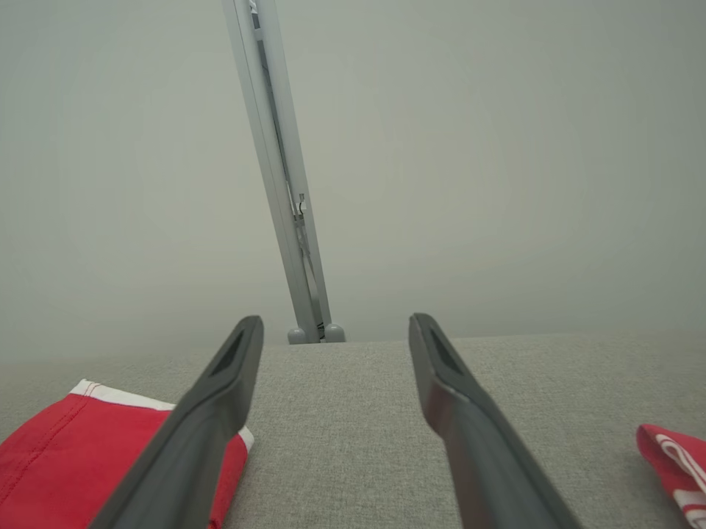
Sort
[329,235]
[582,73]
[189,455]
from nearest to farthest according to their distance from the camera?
1. [189,455]
2. [582,73]
3. [329,235]

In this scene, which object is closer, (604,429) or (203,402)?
(203,402)

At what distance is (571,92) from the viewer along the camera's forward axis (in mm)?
531

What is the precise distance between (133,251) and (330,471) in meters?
0.682

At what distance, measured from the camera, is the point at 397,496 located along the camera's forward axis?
21.2 centimetres

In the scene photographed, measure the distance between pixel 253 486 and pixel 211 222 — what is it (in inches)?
21.51

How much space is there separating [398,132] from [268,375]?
0.419 meters

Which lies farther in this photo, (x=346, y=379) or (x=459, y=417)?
(x=346, y=379)

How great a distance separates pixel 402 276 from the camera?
66.9 cm

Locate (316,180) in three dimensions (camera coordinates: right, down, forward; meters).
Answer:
(-0.064, -0.144, 0.634)

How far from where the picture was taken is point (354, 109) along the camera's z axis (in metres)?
0.584

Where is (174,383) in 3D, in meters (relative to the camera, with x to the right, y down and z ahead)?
(-0.190, 0.127, 0.366)

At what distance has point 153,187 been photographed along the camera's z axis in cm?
67.1

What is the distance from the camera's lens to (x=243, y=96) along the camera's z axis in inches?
23.44

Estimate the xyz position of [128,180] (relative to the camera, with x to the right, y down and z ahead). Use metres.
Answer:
(-0.427, -0.161, 0.675)

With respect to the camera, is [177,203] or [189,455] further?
[177,203]

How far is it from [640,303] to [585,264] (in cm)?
11.8

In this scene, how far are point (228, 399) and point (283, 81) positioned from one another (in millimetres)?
608

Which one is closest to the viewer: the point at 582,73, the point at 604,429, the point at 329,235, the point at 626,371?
the point at 604,429

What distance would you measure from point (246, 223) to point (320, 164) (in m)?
0.176

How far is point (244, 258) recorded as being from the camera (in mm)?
697

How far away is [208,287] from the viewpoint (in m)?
0.732

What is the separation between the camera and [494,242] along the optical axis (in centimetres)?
62.1
